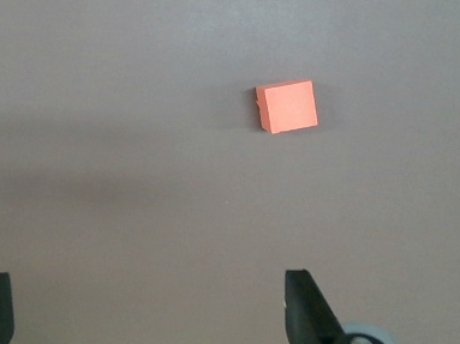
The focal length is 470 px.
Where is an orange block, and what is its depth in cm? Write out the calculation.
Position in the image: (288, 106)
Opposite edges: (260, 110), (315, 101)
Apparent size = √((315 - 260)² + (110 - 101)²) = 56 px
Real size ≈ 7.2 cm
Depth = focal length × real size / apparent size = 470 × 7.2 / 56 = 60.4 cm
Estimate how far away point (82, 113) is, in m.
0.65
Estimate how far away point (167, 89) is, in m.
0.65
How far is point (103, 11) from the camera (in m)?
0.64
